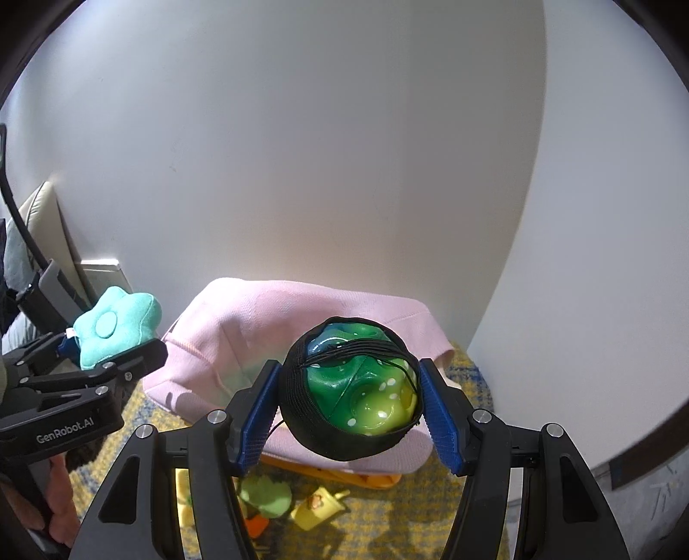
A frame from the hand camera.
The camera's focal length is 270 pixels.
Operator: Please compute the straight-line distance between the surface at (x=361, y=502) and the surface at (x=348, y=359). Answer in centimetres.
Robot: ~26.9 centimetres
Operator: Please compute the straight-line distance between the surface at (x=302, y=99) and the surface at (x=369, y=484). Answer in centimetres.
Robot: ~47.8 centimetres
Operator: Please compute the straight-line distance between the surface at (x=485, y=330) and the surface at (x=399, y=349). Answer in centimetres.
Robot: ~42.4 centimetres
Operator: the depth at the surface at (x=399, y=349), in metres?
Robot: ~0.101 metres
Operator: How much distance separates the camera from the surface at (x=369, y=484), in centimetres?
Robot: ~25.1 centimetres
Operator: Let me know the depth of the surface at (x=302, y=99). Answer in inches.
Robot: ~10.5 inches
